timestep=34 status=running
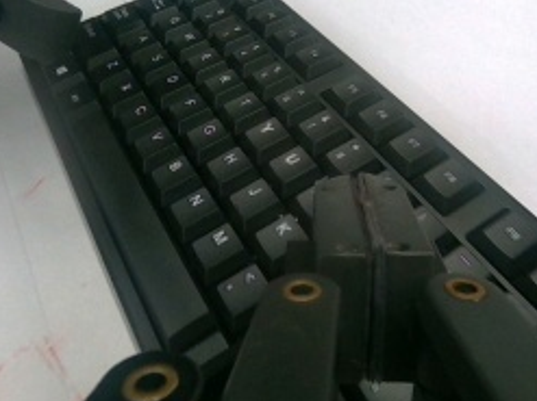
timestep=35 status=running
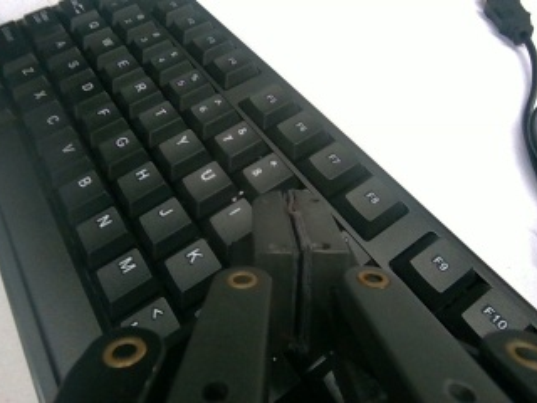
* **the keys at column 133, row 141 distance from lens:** 136 mm.
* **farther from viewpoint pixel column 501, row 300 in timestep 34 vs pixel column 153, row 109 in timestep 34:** Pixel column 153, row 109 in timestep 34.
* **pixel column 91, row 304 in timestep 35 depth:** 107 mm.
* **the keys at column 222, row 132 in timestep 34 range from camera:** 187 mm.
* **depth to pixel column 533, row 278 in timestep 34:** 133 mm.
